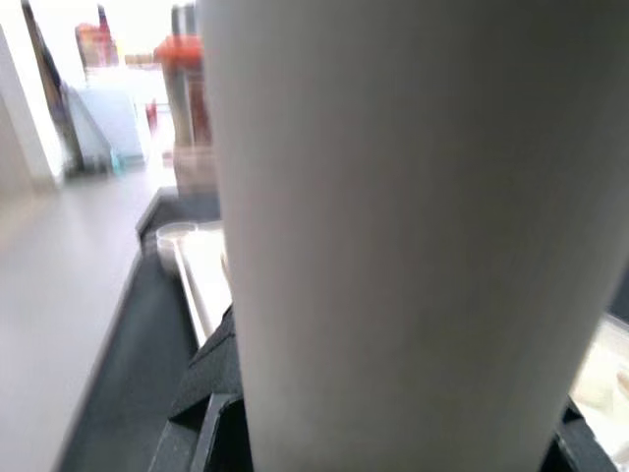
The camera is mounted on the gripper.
Point column 149, row 282 has a depth from the camera of 50 centimeters.
Point column 294, row 15 appears at a camera distance of 4 centimeters.
For point column 494, row 316 versus point column 160, row 265, closer to the camera is point column 494, row 316.
The estimated distance from point column 241, row 88 to point column 160, row 265 is 54 centimeters.
Measured from the camera, point column 561, row 433 is 6 centimeters away.
